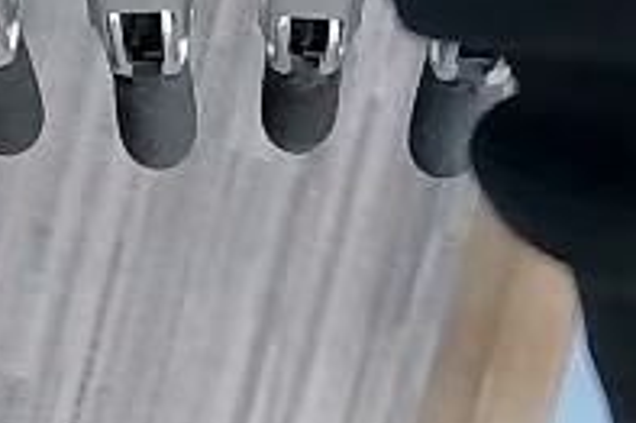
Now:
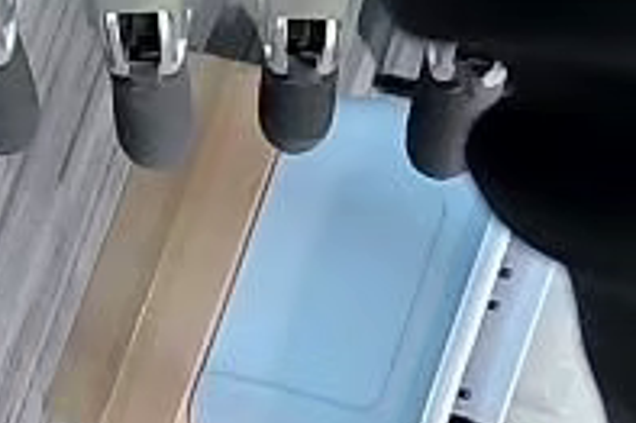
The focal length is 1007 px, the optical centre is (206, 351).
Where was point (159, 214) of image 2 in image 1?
[479, 335]
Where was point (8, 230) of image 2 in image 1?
[367, 373]
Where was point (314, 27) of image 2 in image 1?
on the gripper
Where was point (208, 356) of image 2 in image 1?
out of view
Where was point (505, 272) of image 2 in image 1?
out of view
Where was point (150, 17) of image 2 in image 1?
on the gripper
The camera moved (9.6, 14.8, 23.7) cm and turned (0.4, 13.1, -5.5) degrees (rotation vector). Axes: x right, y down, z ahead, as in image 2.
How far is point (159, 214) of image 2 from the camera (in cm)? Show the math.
Same point in image 1: (479, 335)
Lens distortion: small
Corrected for the turn = (479, 335) rotated by (-0.4, -13.1, 5.5) degrees = (243, 357)
Disparity in y = 357 - 214 = 143 px
Pixels from centre = 357 - 351 = 6 px
Depth = (focal length × move down - pixels from centre × move ahead) / disparity = (1007 × 14.8 - 6 × 23.7) / 143 = (14903.6 - 142.2) / 143 = 14761.4 / 143 = 103.2 cm
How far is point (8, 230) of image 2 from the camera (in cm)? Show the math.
Same point in image 1: (367, 373)
Lens distortion: small
Corrected for the turn = (367, 373) rotated by (-0.4, -13.1, 5.5) degrees = (132, 384)
Disparity in y = 384 - 230 = 154 px
Pixels from centre = 384 - 351 = 33 px
Depth = (focal length × move down - pixels from centre × move ahead) / disparity = (1007 × 14.8 - 33 × 23.7) / 154 = (14903.6 - 782.1) / 154 = 14121.5 / 154 = 91.7 cm
